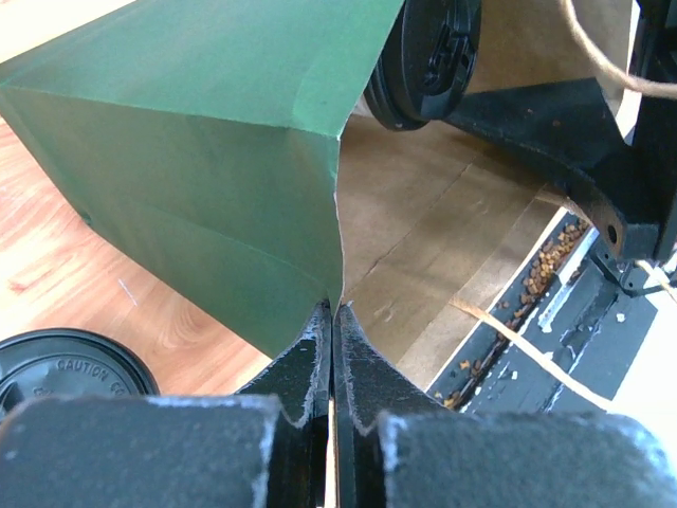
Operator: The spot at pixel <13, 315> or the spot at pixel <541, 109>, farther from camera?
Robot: The spot at pixel <13, 315>
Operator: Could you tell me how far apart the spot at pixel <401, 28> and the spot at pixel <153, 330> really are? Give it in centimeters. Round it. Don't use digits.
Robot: Twenty-five centimetres
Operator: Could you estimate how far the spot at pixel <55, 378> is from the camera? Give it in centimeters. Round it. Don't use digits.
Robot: Nineteen centimetres
